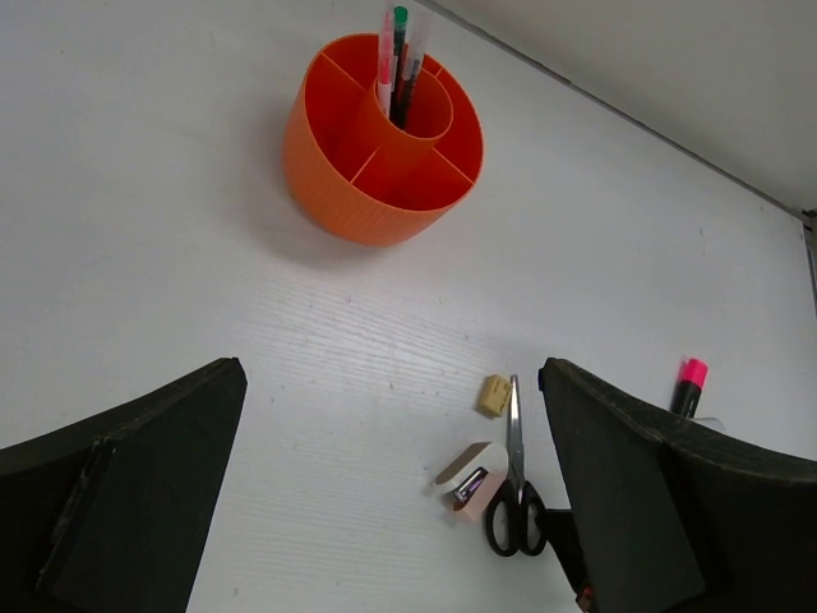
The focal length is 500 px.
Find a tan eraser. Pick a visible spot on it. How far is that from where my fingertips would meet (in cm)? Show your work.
Where the fingertips would meet: at (392, 368), depth ≈ 14.9 cm
Tan eraser: at (494, 395), depth ≈ 44.6 cm
Forward = object depth − fingertip depth = 44.6 − 14.9 = 29.7 cm
Right of the fingertips ≈ 8.0 cm
Down from the fingertips ≈ 5.6 cm
Distance = √(forward² + right² + down²) = √(29.7² + 8.0² + 5.6²) = 31.3 cm
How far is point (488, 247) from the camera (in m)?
0.50
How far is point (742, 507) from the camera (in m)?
0.06
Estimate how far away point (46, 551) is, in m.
0.07
